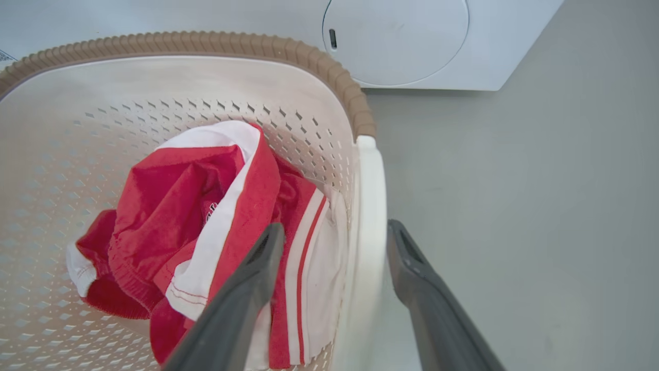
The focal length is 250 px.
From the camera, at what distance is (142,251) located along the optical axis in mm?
201

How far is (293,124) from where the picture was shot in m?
0.180

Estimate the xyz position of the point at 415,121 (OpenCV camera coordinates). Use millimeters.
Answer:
(96, -90, 277)

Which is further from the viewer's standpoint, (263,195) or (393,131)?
(393,131)

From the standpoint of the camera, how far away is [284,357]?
0.647ft

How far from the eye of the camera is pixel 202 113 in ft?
0.646

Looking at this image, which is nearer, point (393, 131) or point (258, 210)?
point (258, 210)

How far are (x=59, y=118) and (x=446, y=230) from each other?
1.118ft

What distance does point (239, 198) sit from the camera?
0.187 metres

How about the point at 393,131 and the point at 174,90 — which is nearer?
the point at 174,90

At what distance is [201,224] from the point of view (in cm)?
23.0

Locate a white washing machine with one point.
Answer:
(412, 41)

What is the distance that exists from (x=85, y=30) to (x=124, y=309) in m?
0.274

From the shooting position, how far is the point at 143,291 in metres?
0.205

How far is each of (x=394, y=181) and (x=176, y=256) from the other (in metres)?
0.213

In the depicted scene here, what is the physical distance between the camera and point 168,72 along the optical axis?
0.166 metres

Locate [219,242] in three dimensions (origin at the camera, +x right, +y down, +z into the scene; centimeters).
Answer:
(-7.8, 2.8, 18.2)

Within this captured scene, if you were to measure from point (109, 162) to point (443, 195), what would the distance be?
0.319 m
